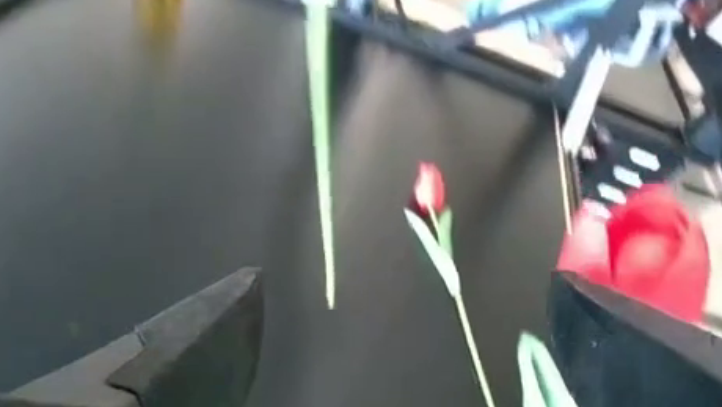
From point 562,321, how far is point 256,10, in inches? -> 29.0
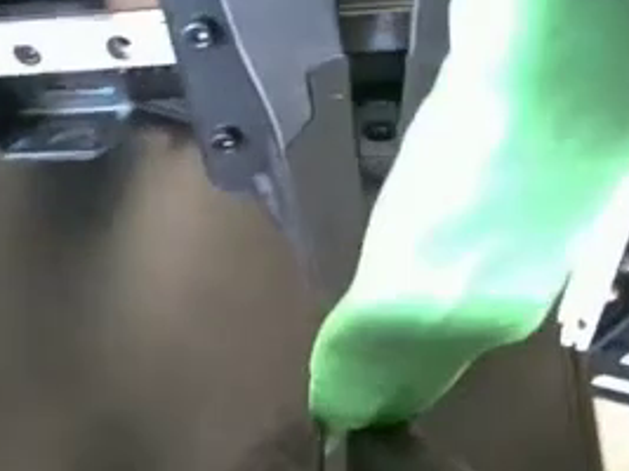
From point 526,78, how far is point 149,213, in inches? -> 17.2
